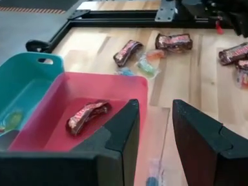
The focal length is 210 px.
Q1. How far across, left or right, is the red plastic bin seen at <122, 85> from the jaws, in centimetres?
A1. Maybe 4.0 cm left.

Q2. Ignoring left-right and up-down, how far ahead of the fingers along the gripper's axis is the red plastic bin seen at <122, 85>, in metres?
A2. Roughly 0.276 m.

